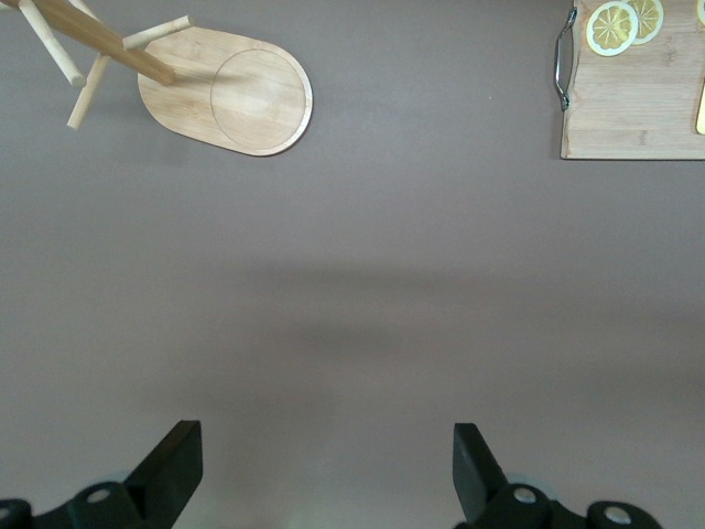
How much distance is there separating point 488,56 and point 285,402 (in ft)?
1.79

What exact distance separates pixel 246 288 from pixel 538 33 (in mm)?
502

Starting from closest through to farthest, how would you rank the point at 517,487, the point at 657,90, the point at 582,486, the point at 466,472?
1. the point at 517,487
2. the point at 466,472
3. the point at 657,90
4. the point at 582,486

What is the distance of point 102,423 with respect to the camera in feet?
2.09

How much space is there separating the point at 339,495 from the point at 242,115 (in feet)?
1.88

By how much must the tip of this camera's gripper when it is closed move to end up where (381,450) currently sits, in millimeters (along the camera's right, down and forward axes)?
(49, 213, 482)

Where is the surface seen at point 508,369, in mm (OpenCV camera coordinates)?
(222, 147, 621)

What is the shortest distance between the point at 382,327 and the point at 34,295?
0.49 meters

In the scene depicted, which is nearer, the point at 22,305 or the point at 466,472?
the point at 466,472

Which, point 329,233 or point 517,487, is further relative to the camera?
point 329,233

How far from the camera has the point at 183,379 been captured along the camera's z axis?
2.040 ft

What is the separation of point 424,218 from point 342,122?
0.544 ft

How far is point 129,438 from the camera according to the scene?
2.104 feet

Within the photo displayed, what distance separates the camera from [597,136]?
53.8 cm

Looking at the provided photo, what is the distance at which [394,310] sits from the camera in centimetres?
60.2

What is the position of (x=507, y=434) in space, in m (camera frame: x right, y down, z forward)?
(0.229, 0.250, 0.642)

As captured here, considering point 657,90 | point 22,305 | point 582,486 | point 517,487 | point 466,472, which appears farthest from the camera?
point 582,486

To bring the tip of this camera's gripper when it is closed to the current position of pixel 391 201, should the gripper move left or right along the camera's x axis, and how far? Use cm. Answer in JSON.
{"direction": "right", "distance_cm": 5.8}

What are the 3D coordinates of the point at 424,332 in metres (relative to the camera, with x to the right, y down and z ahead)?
(0.098, 0.090, 0.609)

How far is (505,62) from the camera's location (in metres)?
0.54

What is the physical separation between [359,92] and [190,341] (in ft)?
1.36

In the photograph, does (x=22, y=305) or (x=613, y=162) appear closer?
(x=613, y=162)

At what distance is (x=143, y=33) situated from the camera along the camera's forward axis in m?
0.41

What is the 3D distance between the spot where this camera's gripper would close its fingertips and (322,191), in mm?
438

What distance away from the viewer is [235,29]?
527 mm

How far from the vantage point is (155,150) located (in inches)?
21.91

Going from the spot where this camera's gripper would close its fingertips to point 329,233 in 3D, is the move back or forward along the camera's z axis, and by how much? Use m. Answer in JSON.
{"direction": "forward", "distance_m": 0.415}
